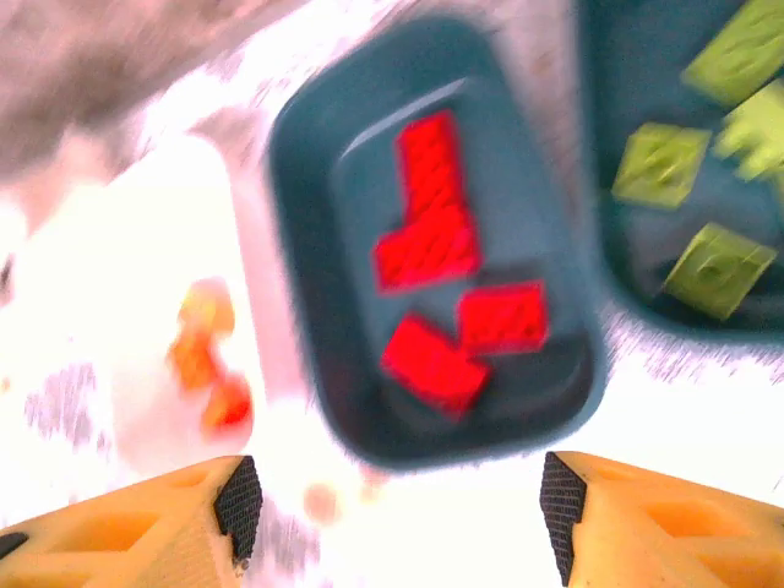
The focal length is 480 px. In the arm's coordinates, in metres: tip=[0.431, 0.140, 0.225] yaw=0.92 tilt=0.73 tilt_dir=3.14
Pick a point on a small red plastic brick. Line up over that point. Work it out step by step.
Small red plastic brick: pixel (502, 319)
Where the gripper would land: (564, 395)
Gap right in the picture ≈ -0.030 m
Gap up in the picture ≈ 0.043 m
Picture right, in the arm's axes = (cos(yaw), sin(yaw)) = (cos(0.92), sin(0.92)) = (0.606, 0.796)
Picture up, in the arm's axes = (-sin(yaw), cos(yaw)) = (-0.796, 0.606)
Move = gap right × picture right + gap up × picture up = -0.030 × (0.606, 0.796) + 0.043 × (-0.796, 0.606) = (-0.052, 0.002) m
Target = tip + move = (0.431, 0.140) + (-0.052, 0.002) = (0.379, 0.142) m
Distance to move = √((-0.052)² + 0.002²) = 0.052 m
Lined up already (within 0.02 m)? 0.052 ≥ 0.02, so no
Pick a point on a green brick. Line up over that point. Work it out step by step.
Green brick: pixel (723, 263)
Where the gripper would land: (564, 395)
Gap right in the picture ≈ 0.079 m
Gap up in the picture ≈ 0.065 m
Picture right, in the arm's axes = (cos(yaw), sin(yaw)) = (cos(0.92), sin(0.92)) = (0.606, 0.796)
Picture up, in the arm's axes = (-sin(yaw), cos(yaw)) = (-0.796, 0.606)
Move = gap right × picture right + gap up × picture up = 0.079 × (0.606, 0.796) + 0.065 × (-0.796, 0.606) = (-0.004, 0.102) m
Target = tip + move = (0.431, 0.140) + (-0.004, 0.102) = (0.427, 0.242) m
Distance to move = √((-0.004)² + 0.102²) = 0.102 m
Lined up already (within 0.02 m)? 0.102 ≥ 0.02, so no
